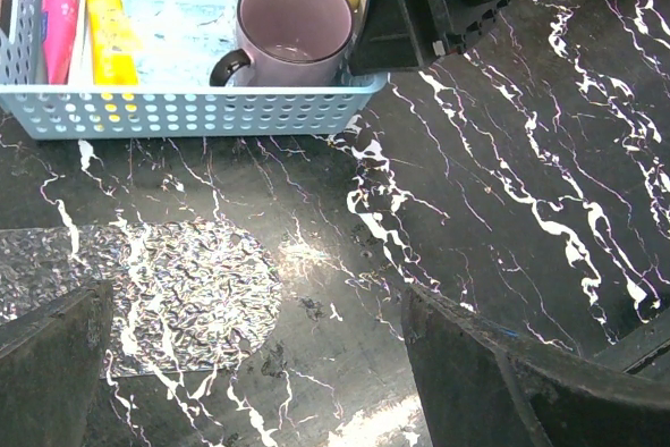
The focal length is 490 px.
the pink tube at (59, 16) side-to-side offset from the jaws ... Left: 17.3 centimetres.
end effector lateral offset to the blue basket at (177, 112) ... Left: 6.4 centimetres.
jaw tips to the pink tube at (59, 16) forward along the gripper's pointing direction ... 33.1 centimetres.
